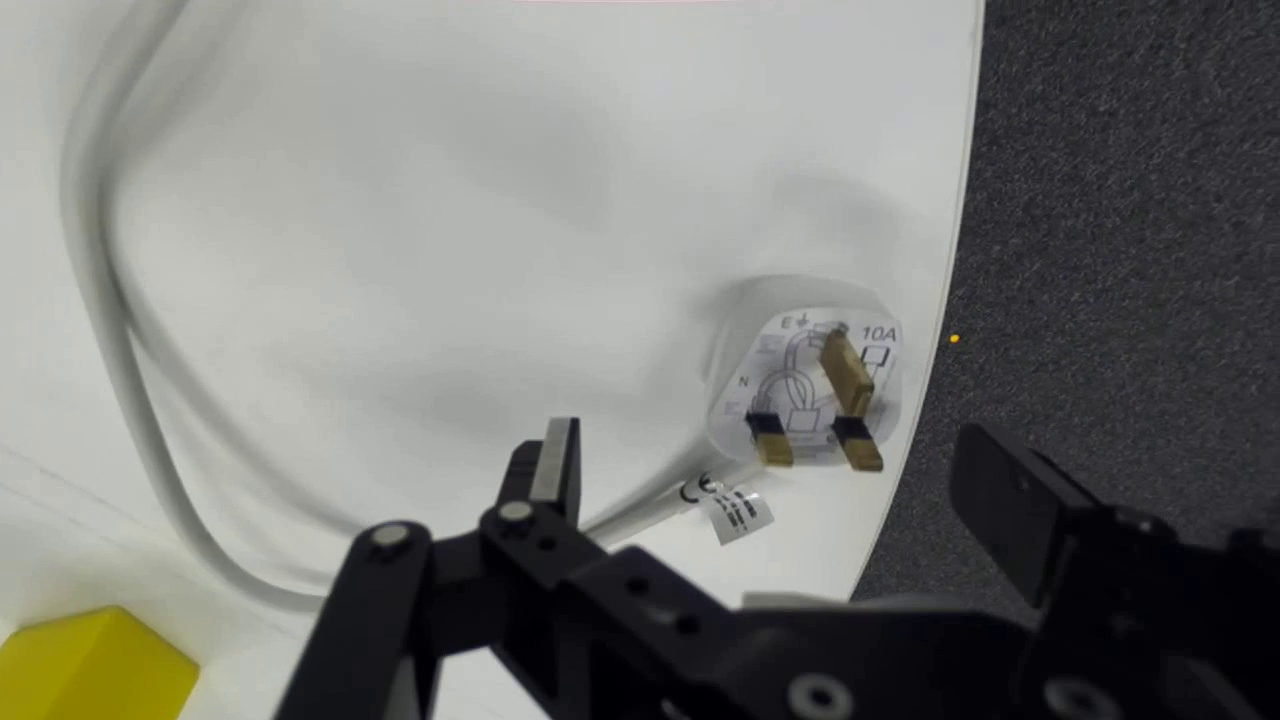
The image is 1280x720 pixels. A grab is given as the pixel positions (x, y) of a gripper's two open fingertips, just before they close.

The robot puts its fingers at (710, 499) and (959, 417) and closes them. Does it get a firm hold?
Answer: No

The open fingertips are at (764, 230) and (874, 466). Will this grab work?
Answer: Yes

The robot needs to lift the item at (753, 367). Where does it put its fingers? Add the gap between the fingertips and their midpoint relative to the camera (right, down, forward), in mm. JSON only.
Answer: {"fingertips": [[663, 413], [944, 322]], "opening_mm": 74, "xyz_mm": [43, 3, 176]}

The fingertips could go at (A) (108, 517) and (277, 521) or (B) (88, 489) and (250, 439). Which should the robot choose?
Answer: A

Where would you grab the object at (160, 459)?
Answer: [[136, 490], [223, 489]]

